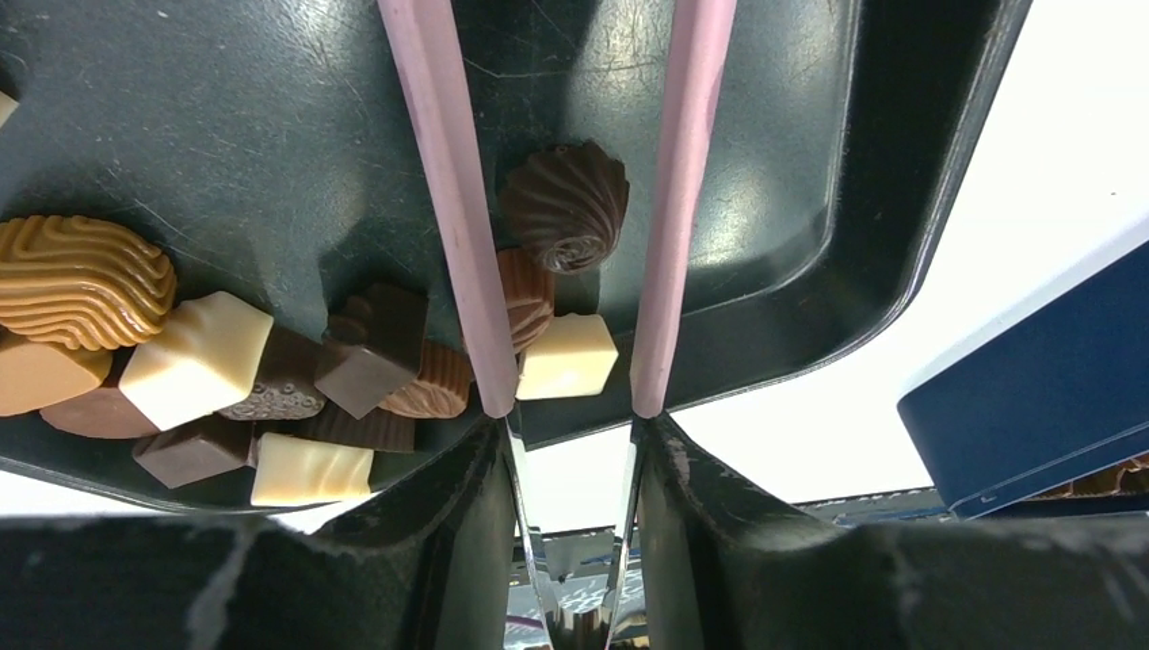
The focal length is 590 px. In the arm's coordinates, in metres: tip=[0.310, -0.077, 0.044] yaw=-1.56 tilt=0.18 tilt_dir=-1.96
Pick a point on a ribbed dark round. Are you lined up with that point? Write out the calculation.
Ribbed dark round: pixel (564, 195)
Going straight down, the gripper lands at: (556, 297)
Error right in the picture ≈ 0.002 m
Error up in the picture ≈ 0.048 m
Picture right, in the arm's axes = (cos(yaw), sin(yaw)) = (cos(-1.56), sin(-1.56)) = (0.011, -1.000)
Picture up, in the arm's axes = (-sin(yaw), cos(yaw)) = (1.000, 0.011)
Move = error right * picture right + error up * picture up = 0.002 * (0.011, -1.000) + 0.048 * (1.000, 0.011) = (0.048, -0.001) m
Target = tip + move = (0.310, -0.077) + (0.048, -0.001) = (0.358, -0.078) m
Length of the move = sqrt(0.048^2 + (-0.001)^2) = 0.048 m
Lined up (within 0.02 m)? 0.048 >= 0.02, so no
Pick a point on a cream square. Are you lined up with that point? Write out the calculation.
Cream square: pixel (309, 473)
Going straight down, the gripper lands at: (556, 297)
Error right in the picture ≈ -0.079 m
Error up in the picture ≈ -0.032 m
Picture right, in the arm's axes = (cos(yaw), sin(yaw)) = (cos(-1.56), sin(-1.56)) = (0.011, -1.000)
Picture up, in the arm's axes = (-sin(yaw), cos(yaw)) = (1.000, 0.011)
Move = error right * picture right + error up * picture up = -0.079 * (0.011, -1.000) + (-0.032) * (1.000, 0.011) = (-0.033, 0.079) m
Target = tip + move = (0.310, -0.077) + (-0.033, 0.079) = (0.277, 0.002) m
Length of the move = sqrt((-0.033)^2 + 0.079^2) = 0.086 m
Lined up (within 0.02 m)? 0.086 >= 0.02, so no
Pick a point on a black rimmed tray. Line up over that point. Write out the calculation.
Black rimmed tray: pixel (209, 127)
Going straight down, the gripper lands at: (556, 297)
Error right in the picture ≈ -0.063 m
Error up in the picture ≈ 0.066 m
Picture right, in the arm's axes = (cos(yaw), sin(yaw)) = (cos(-1.56), sin(-1.56)) = (0.011, -1.000)
Picture up, in the arm's axes = (-sin(yaw), cos(yaw)) = (1.000, 0.011)
Move = error right * picture right + error up * picture up = -0.063 * (0.011, -1.000) + 0.066 * (1.000, 0.011) = (0.065, 0.064) m
Target = tip + move = (0.310, -0.077) + (0.065, 0.064) = (0.375, -0.013) m
Length of the move = sqrt(0.065^2 + 0.064^2) = 0.091 m
Lined up before moving (within 0.02 m)? 0.091 >= 0.02, so no
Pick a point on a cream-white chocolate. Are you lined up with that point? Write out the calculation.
Cream-white chocolate: pixel (189, 373)
Going straight down, the gripper lands at: (556, 297)
Error right in the picture ≈ -0.087 m
Error up in the picture ≈ 0.020 m, after correcting for the viewing angle (in raw pixels, the point is below the landing spot)
Picture right, in the arm's axes = (cos(yaw), sin(yaw)) = (cos(-1.56), sin(-1.56)) = (0.011, -1.000)
Picture up, in the arm's axes = (-sin(yaw), cos(yaw)) = (1.000, 0.011)
Move = error right * picture right + error up * picture up = -0.087 * (0.011, -1.000) + 0.020 * (1.000, 0.011) = (0.019, 0.087) m
Target = tip + move = (0.310, -0.077) + (0.019, 0.087) = (0.329, 0.010) m
Length of the move = sqrt(0.019^2 + 0.087^2) = 0.089 m
Lined up (within 0.02 m)? 0.089 >= 0.02, so no
